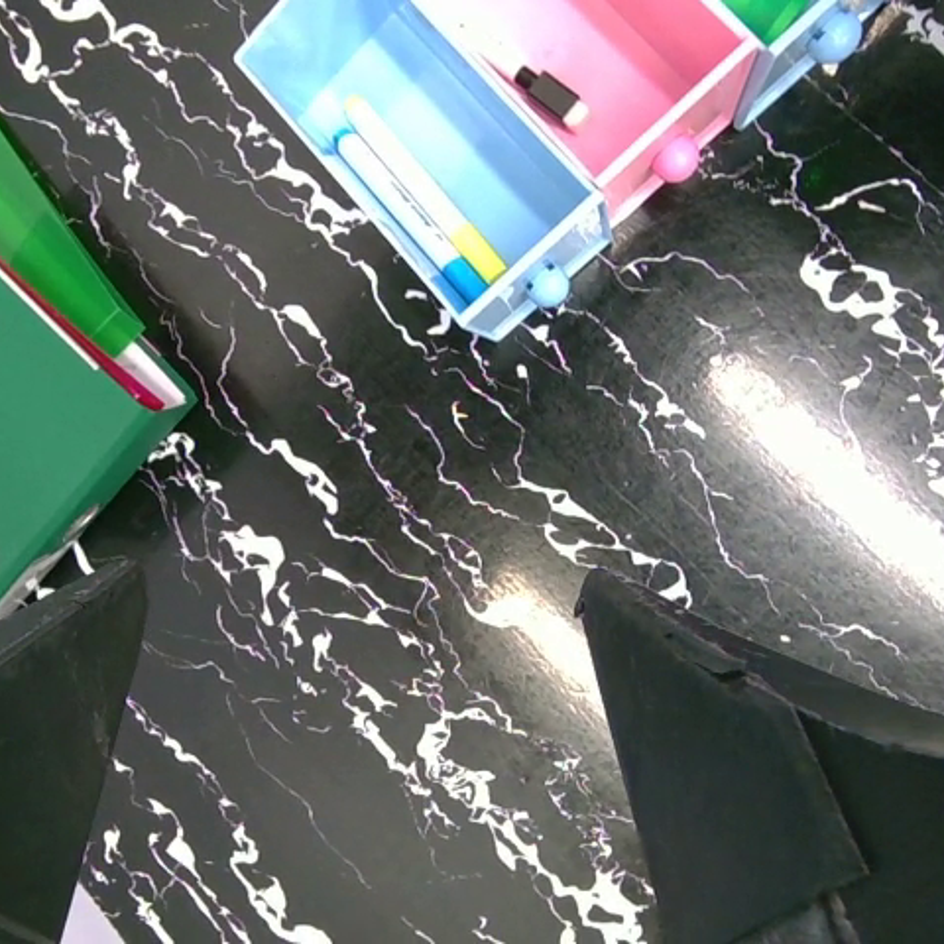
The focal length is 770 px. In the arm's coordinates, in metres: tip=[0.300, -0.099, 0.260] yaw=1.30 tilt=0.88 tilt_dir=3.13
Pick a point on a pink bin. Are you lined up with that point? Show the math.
Pink bin: at (657, 67)
Where the gripper would land if lowered straight down: (514, 509)
Gap right in the picture ≈ 0.065 m
Gap up in the picture ≈ 0.210 m
Picture right, in the arm's axes = (cos(yaw), sin(yaw)) = (cos(1.30), sin(1.30)) = (0.267, 0.964)
Picture up, in the arm's axes = (-sin(yaw), cos(yaw)) = (-0.964, 0.267)
Move = gap right · picture right + gap up · picture up = 0.065 · (0.267, 0.964) + 0.210 · (-0.964, 0.267) = (-0.185, 0.119) m
New position = tip + move = (0.300, -0.099) + (-0.185, 0.119) = (0.115, 0.020) m
Distance to move = √((-0.185)² + 0.119²) = 0.220 m
Lined up (within 0.02 m)? 0.220 ≥ 0.02, so no
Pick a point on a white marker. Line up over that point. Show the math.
White marker: at (408, 215)
Where the gripper would land if lowered straight down: (514, 509)
Gap right in the picture ≈ -0.053 m
Gap up in the picture ≈ 0.147 m
Picture right, in the arm's axes = (cos(yaw), sin(yaw)) = (cos(1.30), sin(1.30)) = (0.267, 0.964)
Picture up, in the arm's axes = (-sin(yaw), cos(yaw)) = (-0.964, 0.267)
Move = gap right · picture right + gap up · picture up = -0.053 · (0.267, 0.964) + 0.147 · (-0.964, 0.267) = (-0.156, -0.012) m
New position = tip + move = (0.300, -0.099) + (-0.156, -0.012) = (0.144, -0.111) m
Distance to move = √((-0.156)² + (-0.012)²) = 0.156 m
Lined up already (within 0.02 m)? 0.156 ≥ 0.02, so no
